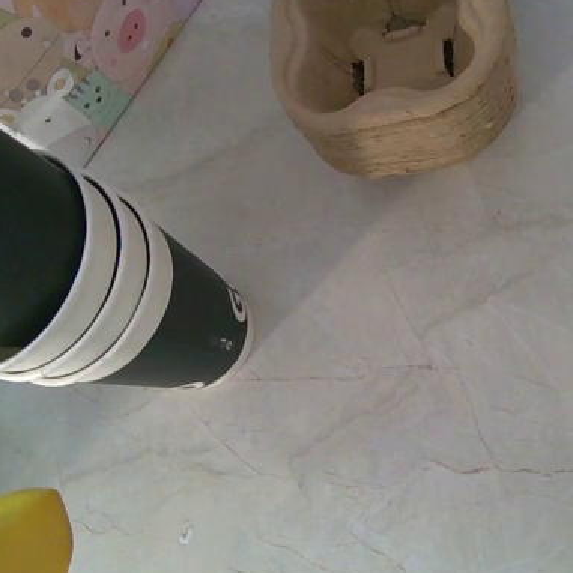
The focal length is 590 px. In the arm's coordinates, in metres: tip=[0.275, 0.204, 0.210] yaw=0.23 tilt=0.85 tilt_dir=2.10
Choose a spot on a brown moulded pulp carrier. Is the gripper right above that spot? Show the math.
Brown moulded pulp carrier: at (393, 26)
Spot straight below the gripper: (495, 509)
Gap right in the image ≈ -0.025 m
Gap up in the image ≈ 0.232 m
Image right, in the arm's axes = (cos(yaw), sin(yaw)) = (cos(0.23), sin(0.23)) = (0.974, 0.228)
Image up, in the arm's axes = (-sin(yaw), cos(yaw)) = (-0.228, 0.974)
Move = gap right × image right + gap up × image up = -0.025 × (0.974, 0.228) + 0.232 × (-0.228, 0.974) = (-0.077, 0.220) m
Target = tip + move = (0.275, 0.204) + (-0.077, 0.220) = (0.198, 0.424) m
Distance to move = √((-0.077)² + 0.220²) = 0.233 m
Lined up (within 0.02 m)? 0.233 ≥ 0.02, so no
